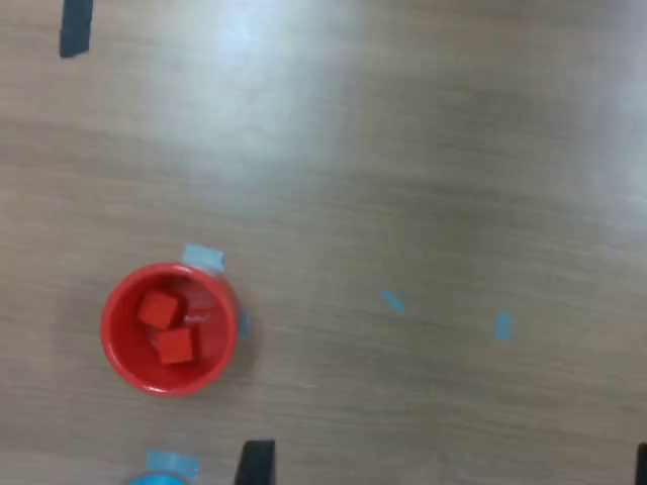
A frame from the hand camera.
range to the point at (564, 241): 50 cm
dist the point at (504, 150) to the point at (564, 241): 9 cm
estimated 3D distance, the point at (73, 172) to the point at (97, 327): 13 cm
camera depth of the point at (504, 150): 50 cm
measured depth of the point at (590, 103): 49 cm
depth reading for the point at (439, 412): 52 cm
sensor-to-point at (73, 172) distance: 50 cm
